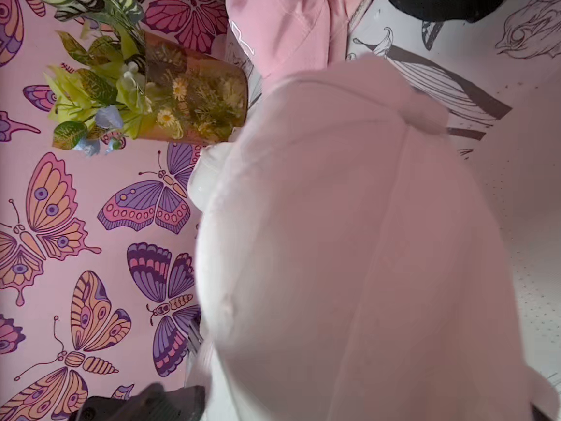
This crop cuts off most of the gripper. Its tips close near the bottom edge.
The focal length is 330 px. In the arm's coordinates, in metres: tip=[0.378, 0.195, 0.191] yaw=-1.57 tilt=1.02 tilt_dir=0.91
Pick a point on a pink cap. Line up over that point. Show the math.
Pink cap: pixel (295, 3)
Going straight down, the gripper lands at: (553, 322)
Error right in the picture: about -0.184 m
Error up in the picture: about 0.270 m
Picture right, in the arm's axes = (cos(yaw), sin(yaw)) = (cos(-1.57), sin(-1.57)) = (0.001, -1.000)
Picture up, in the arm's axes = (-sin(yaw), cos(yaw)) = (1.000, 0.001)
Move = error right * picture right + error up * picture up = -0.184 * (0.001, -1.000) + 0.270 * (1.000, 0.001) = (0.270, 0.184) m
Target = tip + move = (0.378, 0.195) + (0.270, 0.184) = (0.648, 0.379) m
Length of the move = sqrt(0.270^2 + 0.184^2) = 0.327 m
Lined up before the move (within 0.02 m)? 0.327 >= 0.02, so no
